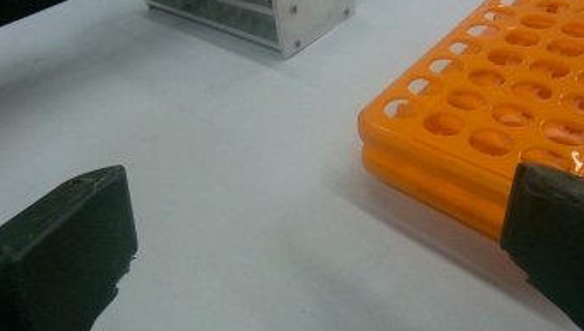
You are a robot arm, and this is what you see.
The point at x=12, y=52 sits four hundred thirty millimetres from the camera.
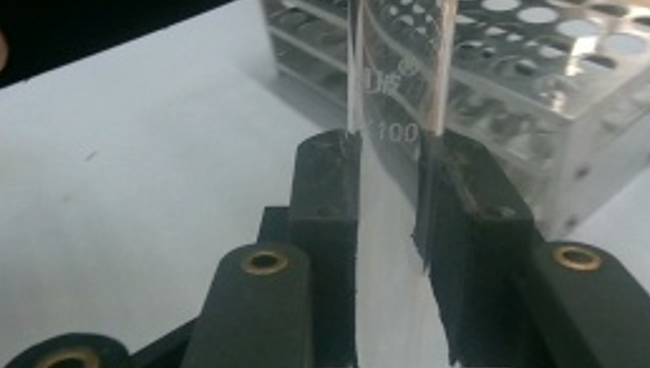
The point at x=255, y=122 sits three hundred sixty-six millimetres from the camera.
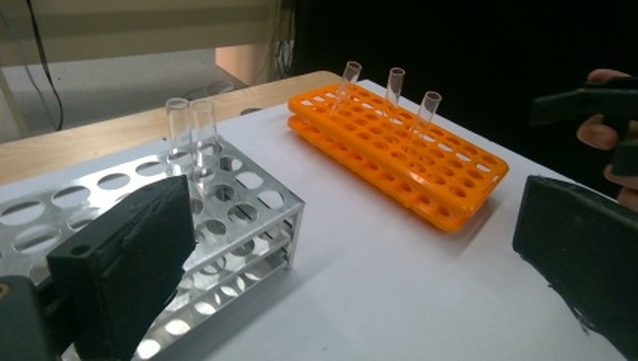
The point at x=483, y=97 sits one thousand fifty-four millimetres from the camera.
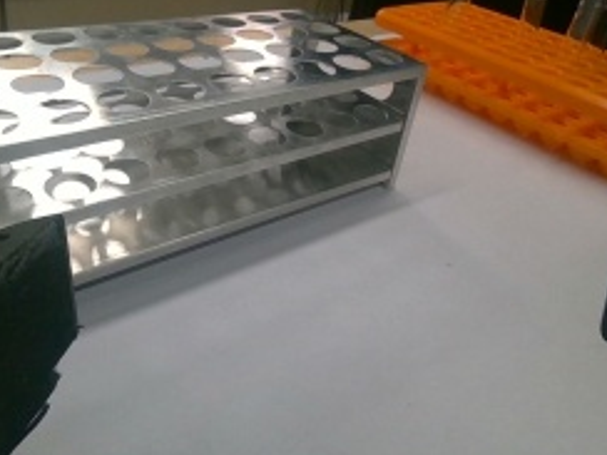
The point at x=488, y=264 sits two hundred seventy millimetres from the camera.
